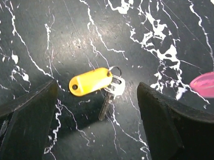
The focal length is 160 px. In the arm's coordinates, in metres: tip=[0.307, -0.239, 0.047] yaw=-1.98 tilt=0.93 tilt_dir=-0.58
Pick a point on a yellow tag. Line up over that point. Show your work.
Yellow tag: pixel (90, 81)
Where the gripper would land: (91, 83)
Gap right in the picture: about -0.002 m
Gap up in the picture: about 0.001 m
Picture right, in the arm's axes = (cos(yaw), sin(yaw)) = (cos(-1.98), sin(-1.98)) = (-0.398, -0.917)
Picture up, in the arm's axes = (-sin(yaw), cos(yaw)) = (0.917, -0.398)
Move = gap right * picture right + gap up * picture up = -0.002 * (-0.398, -0.917) + 0.001 * (0.917, -0.398) = (0.002, 0.001) m
New position = tip + move = (0.307, -0.239) + (0.002, 0.001) = (0.309, -0.238) m
Distance to move = sqrt(0.002^2 + 0.001^2) = 0.002 m
Lined up before moving (within 0.02 m)? 0.002 < 0.02, so yes
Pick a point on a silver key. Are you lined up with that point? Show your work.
Silver key: pixel (108, 99)
Where the gripper would land: (91, 83)
Gap right in the picture: about 0.020 m
Gap up in the picture: about -0.019 m
Picture right, in the arm's axes = (cos(yaw), sin(yaw)) = (cos(-1.98), sin(-1.98)) = (-0.398, -0.917)
Picture up, in the arm's axes = (-sin(yaw), cos(yaw)) = (0.917, -0.398)
Move = gap right * picture right + gap up * picture up = 0.020 * (-0.398, -0.917) + (-0.019) * (0.917, -0.398) = (-0.025, -0.011) m
New position = tip + move = (0.307, -0.239) + (-0.025, -0.011) = (0.282, -0.250) m
Distance to move = sqrt((-0.025)^2 + (-0.011)^2) = 0.027 m
Lined up (within 0.02 m)? 0.027 >= 0.02, so no
